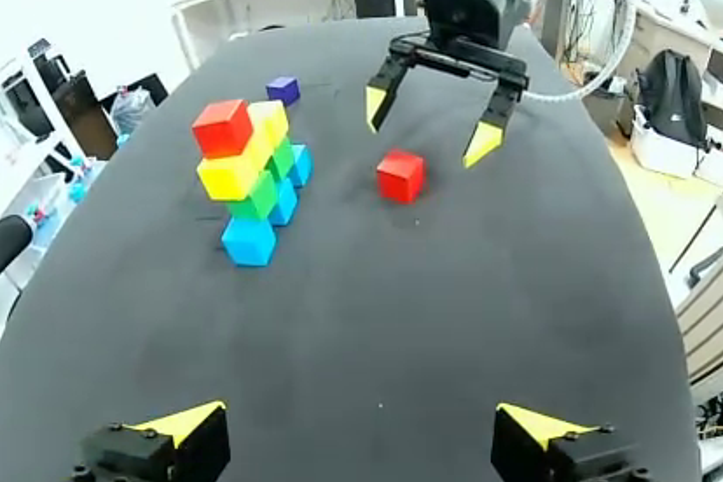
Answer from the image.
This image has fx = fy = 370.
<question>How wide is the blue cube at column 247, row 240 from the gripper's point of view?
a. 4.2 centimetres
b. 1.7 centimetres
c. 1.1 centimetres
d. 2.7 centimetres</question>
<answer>a. 4.2 centimetres</answer>
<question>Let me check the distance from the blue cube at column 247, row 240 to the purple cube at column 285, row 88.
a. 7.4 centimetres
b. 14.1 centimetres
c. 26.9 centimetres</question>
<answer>c. 26.9 centimetres</answer>
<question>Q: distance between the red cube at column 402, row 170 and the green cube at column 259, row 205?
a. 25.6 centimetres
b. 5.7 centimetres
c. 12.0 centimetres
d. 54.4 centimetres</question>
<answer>c. 12.0 centimetres</answer>
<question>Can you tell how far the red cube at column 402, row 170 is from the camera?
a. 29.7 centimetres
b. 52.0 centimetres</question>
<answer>a. 29.7 centimetres</answer>
